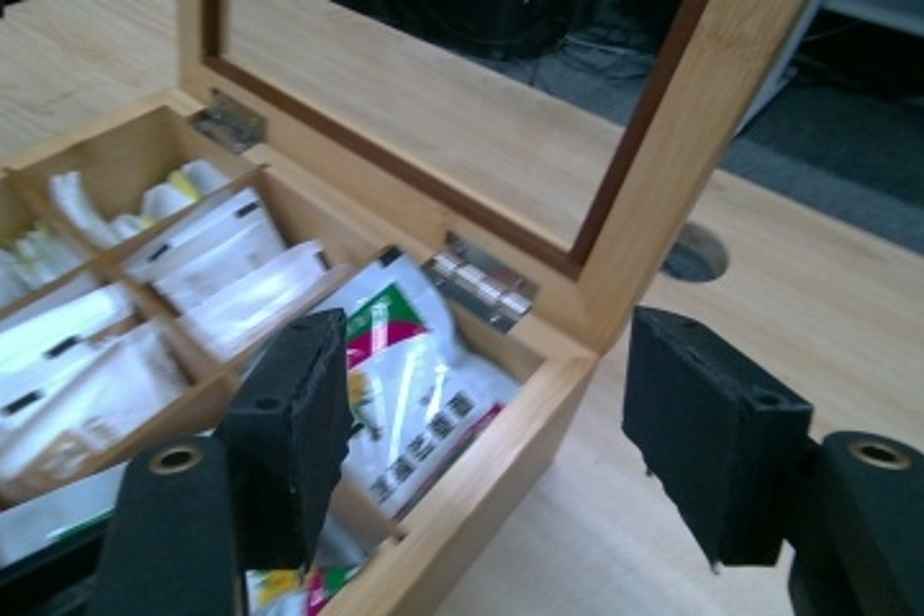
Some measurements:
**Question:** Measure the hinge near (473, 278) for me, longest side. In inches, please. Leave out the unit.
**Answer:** 1.5

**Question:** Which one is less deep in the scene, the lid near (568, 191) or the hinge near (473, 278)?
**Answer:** hinge

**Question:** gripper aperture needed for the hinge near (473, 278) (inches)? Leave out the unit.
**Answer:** 0.7

